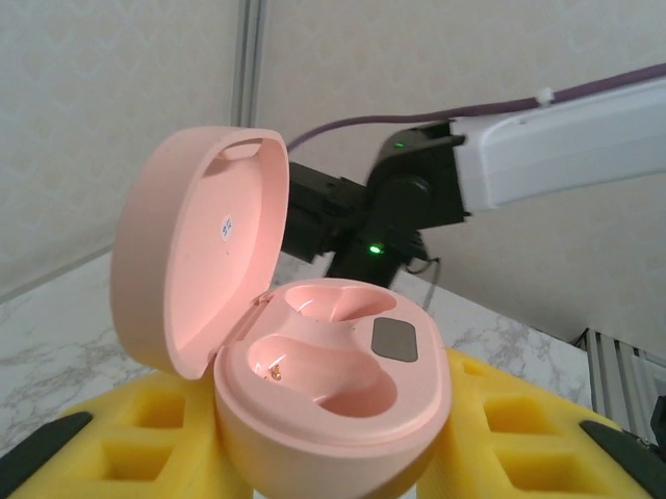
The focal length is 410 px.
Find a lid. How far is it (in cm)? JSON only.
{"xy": [200, 234], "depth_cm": 7.6}
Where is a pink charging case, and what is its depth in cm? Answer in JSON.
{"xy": [329, 366], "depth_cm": 7.3}
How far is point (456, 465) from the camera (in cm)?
5.6
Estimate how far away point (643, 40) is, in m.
0.516
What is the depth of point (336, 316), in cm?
9.6
